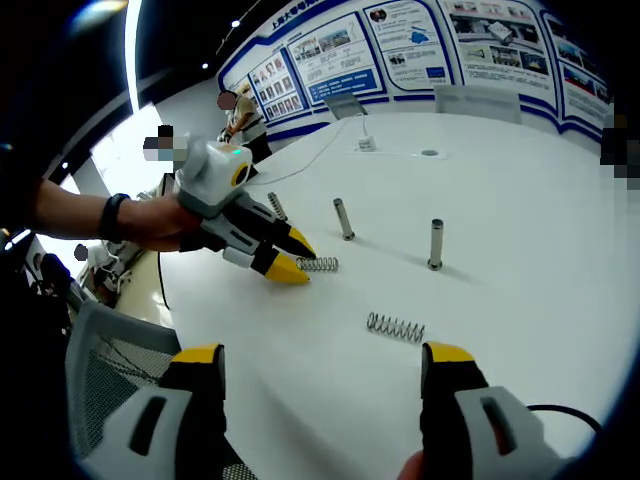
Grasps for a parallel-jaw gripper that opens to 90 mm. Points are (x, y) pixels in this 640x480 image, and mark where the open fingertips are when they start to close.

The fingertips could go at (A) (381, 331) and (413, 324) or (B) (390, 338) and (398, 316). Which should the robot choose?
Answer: B

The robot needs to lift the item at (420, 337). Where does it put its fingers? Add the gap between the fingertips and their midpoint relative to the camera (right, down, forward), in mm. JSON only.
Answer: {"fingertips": [[389, 343], [401, 312]], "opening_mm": 32, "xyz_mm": [62, 70, 167]}

